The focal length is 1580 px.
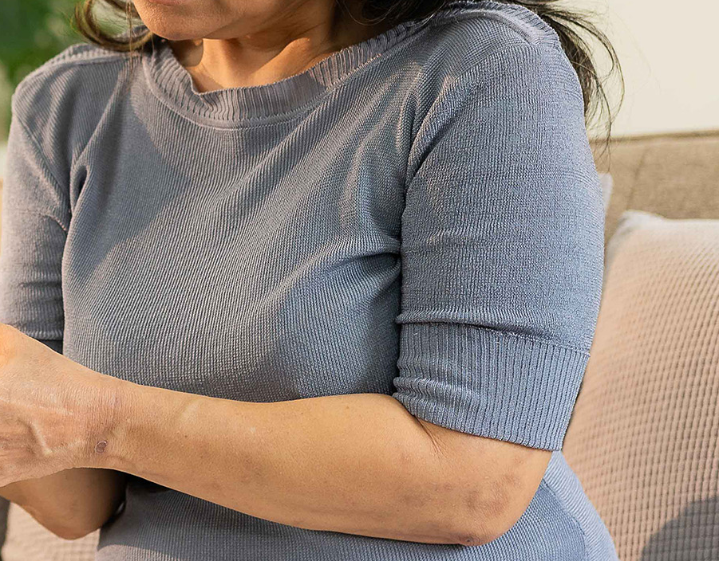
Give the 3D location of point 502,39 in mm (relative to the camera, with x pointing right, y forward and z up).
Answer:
(91, 1015, 154)

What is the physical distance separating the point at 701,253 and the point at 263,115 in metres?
0.44

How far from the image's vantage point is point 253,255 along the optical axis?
3.36ft

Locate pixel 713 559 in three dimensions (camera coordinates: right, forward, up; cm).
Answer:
(26, 124, -21)

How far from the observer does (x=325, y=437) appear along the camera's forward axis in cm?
93

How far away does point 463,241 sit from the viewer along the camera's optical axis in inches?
37.7

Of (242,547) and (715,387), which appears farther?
(715,387)

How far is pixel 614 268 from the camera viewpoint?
1.41 meters

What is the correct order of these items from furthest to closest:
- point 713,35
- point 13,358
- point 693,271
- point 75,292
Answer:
point 713,35 > point 693,271 > point 75,292 > point 13,358

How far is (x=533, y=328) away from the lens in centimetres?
95

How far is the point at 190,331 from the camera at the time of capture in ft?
3.34

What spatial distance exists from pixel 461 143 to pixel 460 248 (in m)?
0.07

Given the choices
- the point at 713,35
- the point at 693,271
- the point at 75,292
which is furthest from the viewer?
the point at 713,35

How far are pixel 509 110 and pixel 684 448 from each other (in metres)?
0.40

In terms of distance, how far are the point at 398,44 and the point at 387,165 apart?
0.33 ft

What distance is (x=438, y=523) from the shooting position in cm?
94

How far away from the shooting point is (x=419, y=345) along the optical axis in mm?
963

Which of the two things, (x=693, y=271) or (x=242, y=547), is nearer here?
(x=242, y=547)

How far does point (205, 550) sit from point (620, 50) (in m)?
1.94

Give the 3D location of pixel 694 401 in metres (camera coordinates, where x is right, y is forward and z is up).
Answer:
(0.26, 1.28, -0.09)

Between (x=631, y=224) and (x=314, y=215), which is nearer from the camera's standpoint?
(x=314, y=215)

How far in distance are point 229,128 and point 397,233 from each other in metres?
0.16

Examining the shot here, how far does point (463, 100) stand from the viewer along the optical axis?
989mm
